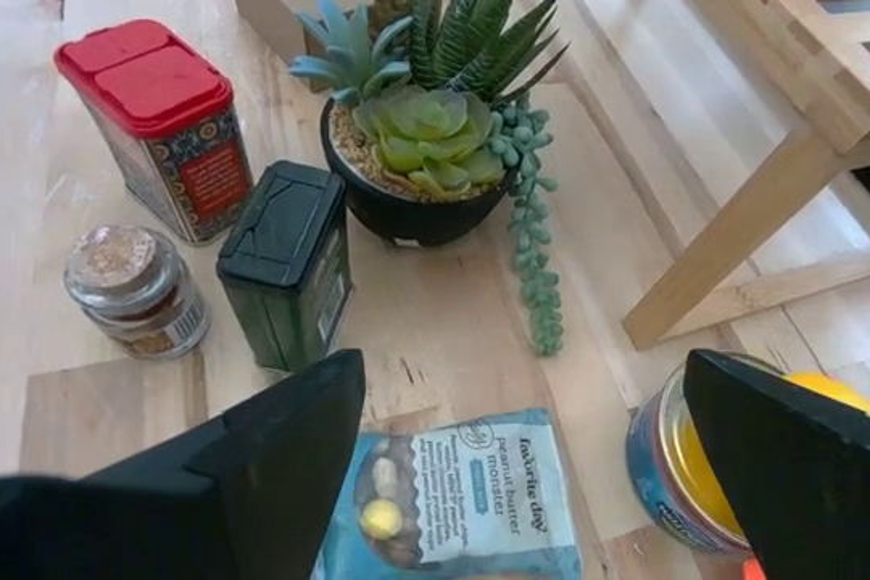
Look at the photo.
Query: What move in the gripper's own frame would carry the fingertips to the potted succulent seen at x=430, y=128?
[A] 3.4 centimetres to the right / 4.2 centimetres down / 15.3 centimetres forward
[B] 3.4 centimetres to the right / 4.2 centimetres up / 15.3 centimetres forward
[C] 3.4 centimetres to the left / 4.2 centimetres up / 15.3 centimetres forward
[D] 3.4 centimetres to the left / 4.2 centimetres down / 15.3 centimetres forward
Result: C
Query: Straight-line distance, gripper fingertips to the can seen at x=152, y=89?
[A] 6.5 centimetres
[B] 37.5 centimetres
[C] 20.9 centimetres
[D] 11.6 centimetres
Result: C
Query: What side-to-side motion aligns the claw with the dark green tin seen at x=284, y=266?
[A] 8.1 centimetres to the right
[B] 8.1 centimetres to the left
Result: B
Query: How far does the tiny round jar seen at x=131, y=284 sit from the gripper fingertips?
[A] 9.4 centimetres
[B] 17.2 centimetres
Result: B
Query: In the direction the gripper is pointing, how far off is the dark green tin seen at x=284, y=266?
[A] 8.1 centimetres
[B] 1.8 centimetres
[C] 3.8 centimetres
Result: A
